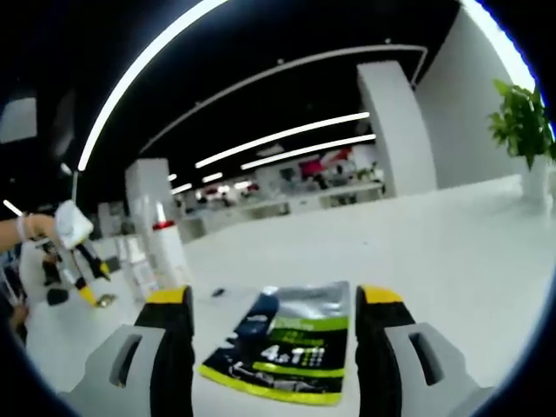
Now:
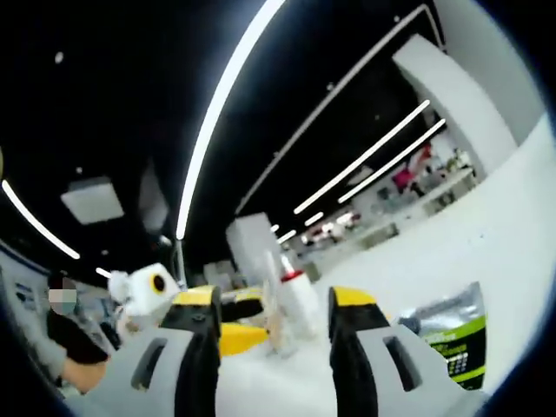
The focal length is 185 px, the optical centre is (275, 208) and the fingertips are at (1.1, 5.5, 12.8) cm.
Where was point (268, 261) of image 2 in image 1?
[145, 206]
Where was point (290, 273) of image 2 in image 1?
[162, 222]
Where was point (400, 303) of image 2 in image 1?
[266, 279]
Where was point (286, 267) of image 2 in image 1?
[159, 215]
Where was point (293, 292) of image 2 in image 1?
[162, 242]
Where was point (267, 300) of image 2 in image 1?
[138, 246]
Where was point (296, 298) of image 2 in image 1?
[164, 249]
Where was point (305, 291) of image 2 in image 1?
[173, 243]
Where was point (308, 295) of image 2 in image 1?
[176, 248]
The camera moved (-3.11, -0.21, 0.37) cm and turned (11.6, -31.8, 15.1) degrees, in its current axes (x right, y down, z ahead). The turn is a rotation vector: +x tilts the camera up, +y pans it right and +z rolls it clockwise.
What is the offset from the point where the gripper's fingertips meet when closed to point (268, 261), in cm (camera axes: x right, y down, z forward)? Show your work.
Match in image 1: (145, 206)
Lens distortion: too large to triangulate
Estimated depth: about 36.1 cm
Right of the camera: about -1.4 cm
Down from the camera: about 10.8 cm
Offset = (right, down, depth) - fingertips = (-1.4, 10.8, 36.1) - (1.1, 5.5, 12.8) = (-2.5, 5.3, 23.3) cm
Is that point where the fingertips would close? no
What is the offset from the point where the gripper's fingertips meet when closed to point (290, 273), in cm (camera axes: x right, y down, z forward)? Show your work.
Match in image 1: (162, 222)
Lens distortion: too large to triangulate
Estimated depth: about 30.4 cm
Right of the camera: about 2.5 cm
Down from the camera: about 11.2 cm
Offset = (right, down, depth) - fingertips = (2.5, 11.2, 30.4) - (1.1, 5.5, 12.8) = (1.4, 5.7, 17.6) cm
Is that point where the fingertips would close? no
